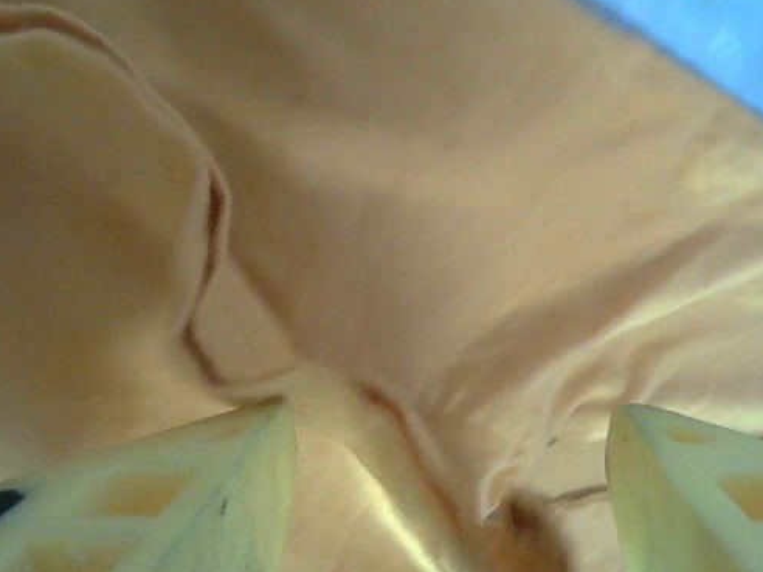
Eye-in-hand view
How far does the mustard cloth seen at (x=459, y=143) sit from the gripper fingertips? Tell me briefly. -> Something like 2.7 inches.
